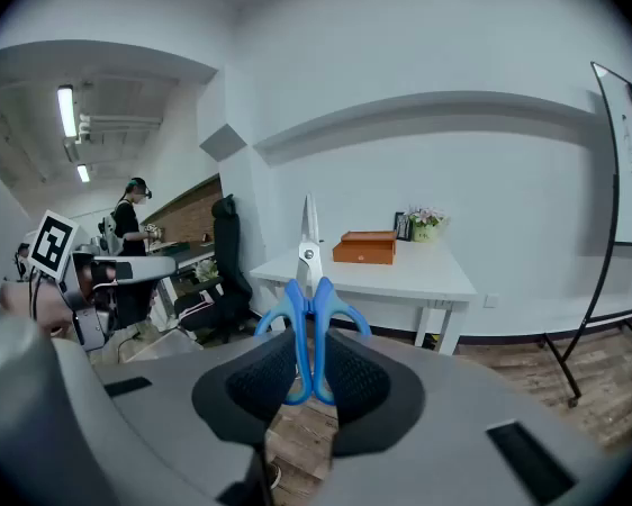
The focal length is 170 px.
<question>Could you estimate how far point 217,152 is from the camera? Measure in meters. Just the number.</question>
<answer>1.328</answer>
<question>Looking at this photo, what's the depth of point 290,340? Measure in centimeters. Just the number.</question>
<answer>9.7</answer>
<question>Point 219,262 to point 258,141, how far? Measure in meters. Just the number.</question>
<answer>1.162</answer>
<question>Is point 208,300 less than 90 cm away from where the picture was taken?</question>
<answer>no</answer>
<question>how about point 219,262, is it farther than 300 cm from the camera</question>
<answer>no</answer>
